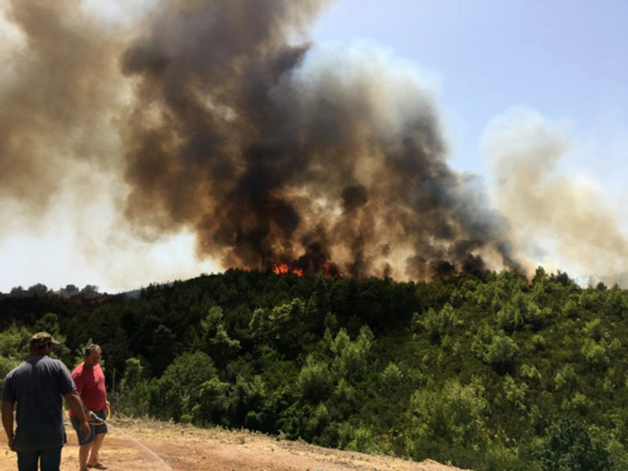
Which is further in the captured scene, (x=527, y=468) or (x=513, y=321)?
(x=513, y=321)

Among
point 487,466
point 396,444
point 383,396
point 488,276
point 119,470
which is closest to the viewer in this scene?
point 119,470

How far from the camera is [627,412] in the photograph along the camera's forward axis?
41156 mm

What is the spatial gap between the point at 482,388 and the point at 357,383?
11.9 metres

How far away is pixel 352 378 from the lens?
54406mm

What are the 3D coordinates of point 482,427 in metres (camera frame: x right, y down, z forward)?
(13.03, 14.86, 41.59)

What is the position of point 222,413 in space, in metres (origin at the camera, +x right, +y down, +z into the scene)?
(-8.18, 15.81, 47.69)

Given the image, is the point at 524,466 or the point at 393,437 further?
the point at 393,437

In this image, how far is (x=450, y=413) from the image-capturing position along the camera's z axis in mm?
39156

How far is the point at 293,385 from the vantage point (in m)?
53.5

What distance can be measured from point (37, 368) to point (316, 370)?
4767 centimetres

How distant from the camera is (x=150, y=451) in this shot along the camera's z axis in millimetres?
12609

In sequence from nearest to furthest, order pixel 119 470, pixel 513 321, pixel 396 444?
pixel 119 470 < pixel 396 444 < pixel 513 321

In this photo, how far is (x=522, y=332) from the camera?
60.4 meters

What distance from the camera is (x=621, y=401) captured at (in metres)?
44.0

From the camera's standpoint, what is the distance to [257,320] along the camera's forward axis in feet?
219

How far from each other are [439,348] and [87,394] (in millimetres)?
54936

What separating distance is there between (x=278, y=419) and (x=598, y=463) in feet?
97.5

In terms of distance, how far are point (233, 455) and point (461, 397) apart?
3088 cm

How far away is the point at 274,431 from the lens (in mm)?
47625

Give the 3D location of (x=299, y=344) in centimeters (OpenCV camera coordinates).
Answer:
(-170, 1298, 6378)

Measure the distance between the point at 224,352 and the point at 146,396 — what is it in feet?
51.9

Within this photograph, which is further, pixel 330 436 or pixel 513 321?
pixel 513 321
